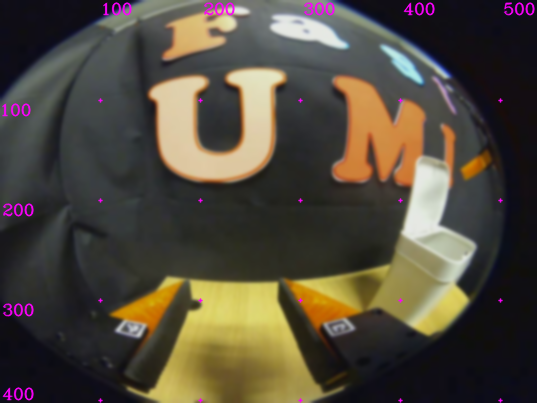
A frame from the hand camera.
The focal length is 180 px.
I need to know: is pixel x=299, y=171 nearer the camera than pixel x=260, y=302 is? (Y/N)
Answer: Y
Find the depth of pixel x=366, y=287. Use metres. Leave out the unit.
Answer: 0.554
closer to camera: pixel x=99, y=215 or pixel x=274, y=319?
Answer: pixel x=99, y=215
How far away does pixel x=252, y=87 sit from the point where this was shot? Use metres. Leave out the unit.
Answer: 0.320
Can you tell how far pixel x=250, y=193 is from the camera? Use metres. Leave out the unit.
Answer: 0.430
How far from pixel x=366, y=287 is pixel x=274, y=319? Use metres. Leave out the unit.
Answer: 0.388
